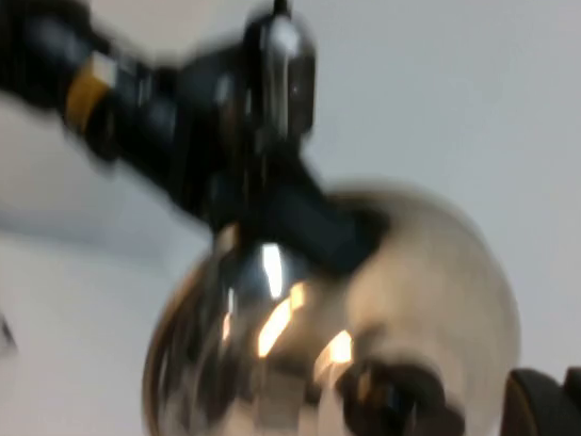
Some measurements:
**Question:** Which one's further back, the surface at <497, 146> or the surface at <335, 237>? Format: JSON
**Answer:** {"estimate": "surface at <497, 146>"}

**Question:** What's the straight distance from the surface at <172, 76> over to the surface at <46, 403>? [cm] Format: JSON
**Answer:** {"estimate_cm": 61.3}

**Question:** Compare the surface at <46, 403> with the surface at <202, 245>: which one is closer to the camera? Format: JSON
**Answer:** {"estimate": "surface at <46, 403>"}

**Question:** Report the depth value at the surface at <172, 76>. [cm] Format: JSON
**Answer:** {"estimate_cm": 26.4}

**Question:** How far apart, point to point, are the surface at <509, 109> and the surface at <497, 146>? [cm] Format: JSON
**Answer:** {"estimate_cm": 3.9}

